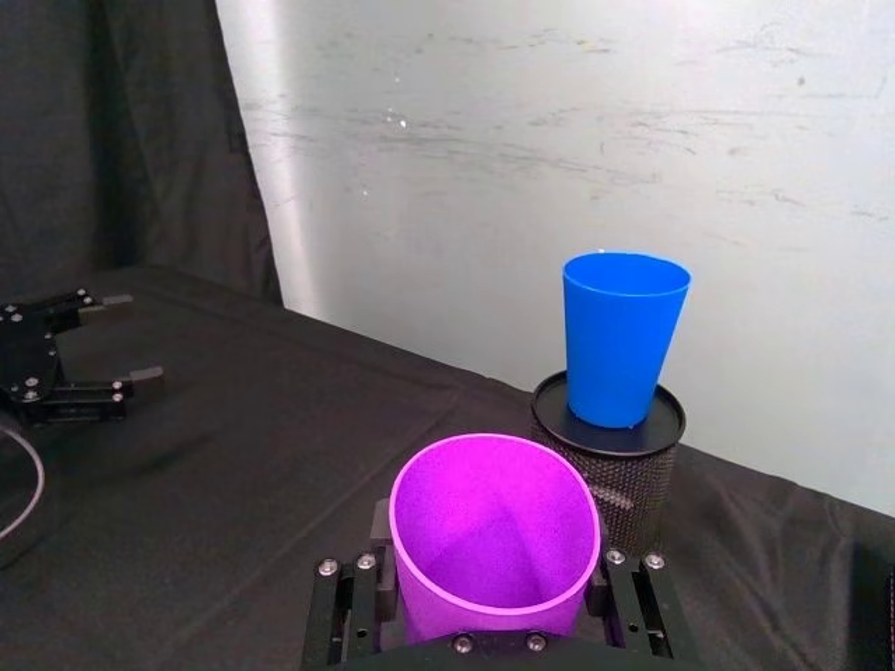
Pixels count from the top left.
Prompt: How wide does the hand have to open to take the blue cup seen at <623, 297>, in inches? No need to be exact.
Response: About 2 inches, judging by the image.

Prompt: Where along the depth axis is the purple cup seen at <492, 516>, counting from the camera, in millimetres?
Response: Close to 167 millimetres.

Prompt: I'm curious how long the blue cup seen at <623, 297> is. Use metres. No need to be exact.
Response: It measures roughly 0.09 metres.

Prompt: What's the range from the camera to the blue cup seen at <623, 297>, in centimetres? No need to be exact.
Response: Somewhere near 25 centimetres.

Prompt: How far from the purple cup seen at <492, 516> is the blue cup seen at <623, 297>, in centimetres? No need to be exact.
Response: 13 centimetres or so.

